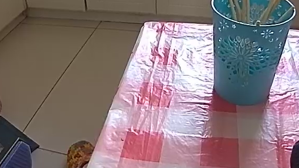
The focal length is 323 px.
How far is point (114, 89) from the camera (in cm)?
124.0
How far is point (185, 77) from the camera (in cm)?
58.6
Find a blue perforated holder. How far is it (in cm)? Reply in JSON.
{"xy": [249, 51], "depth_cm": 45.1}
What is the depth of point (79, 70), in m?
1.338
